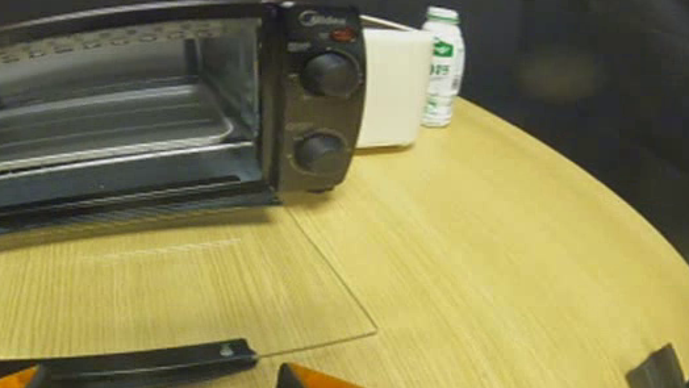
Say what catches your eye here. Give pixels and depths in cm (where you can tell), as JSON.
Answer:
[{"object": "small white bottle", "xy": [442, 66], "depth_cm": 52.6}, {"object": "dark handle", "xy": [104, 363], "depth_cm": 16.3}, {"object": "white box", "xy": [395, 87], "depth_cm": 43.6}, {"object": "black toaster oven", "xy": [104, 115]}]

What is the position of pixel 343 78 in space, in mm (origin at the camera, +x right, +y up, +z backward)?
(4, 85, -274)

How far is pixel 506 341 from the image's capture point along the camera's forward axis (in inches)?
11.12

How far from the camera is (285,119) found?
0.290 metres

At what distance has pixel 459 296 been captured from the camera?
0.313 metres

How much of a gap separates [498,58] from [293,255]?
946 mm

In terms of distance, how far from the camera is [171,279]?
0.273 m

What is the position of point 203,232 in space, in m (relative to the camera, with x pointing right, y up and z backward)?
(-0.110, -0.034, -0.321)

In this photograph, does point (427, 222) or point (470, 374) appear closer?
point (470, 374)

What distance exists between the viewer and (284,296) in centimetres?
28.1

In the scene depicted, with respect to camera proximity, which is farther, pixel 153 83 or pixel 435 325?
pixel 153 83

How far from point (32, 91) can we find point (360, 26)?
381 millimetres

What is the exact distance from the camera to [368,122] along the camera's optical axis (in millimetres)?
453

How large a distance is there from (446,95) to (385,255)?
1.052 feet

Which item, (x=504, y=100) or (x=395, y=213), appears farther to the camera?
(x=504, y=100)

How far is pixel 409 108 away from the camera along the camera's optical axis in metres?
0.463

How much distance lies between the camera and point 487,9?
90.6cm

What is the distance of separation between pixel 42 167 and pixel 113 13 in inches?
6.08
